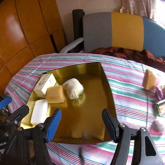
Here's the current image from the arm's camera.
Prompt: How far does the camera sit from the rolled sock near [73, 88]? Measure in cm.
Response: about 24.6 cm

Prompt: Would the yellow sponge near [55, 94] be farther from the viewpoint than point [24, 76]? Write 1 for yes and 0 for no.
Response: 0

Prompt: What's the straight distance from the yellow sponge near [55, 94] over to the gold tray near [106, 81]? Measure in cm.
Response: about 17.0 cm

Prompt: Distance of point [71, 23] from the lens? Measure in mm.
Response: about 1081 mm

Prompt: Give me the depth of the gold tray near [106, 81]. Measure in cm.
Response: about 22.8 cm

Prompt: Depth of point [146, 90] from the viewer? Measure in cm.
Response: about 23.1 cm

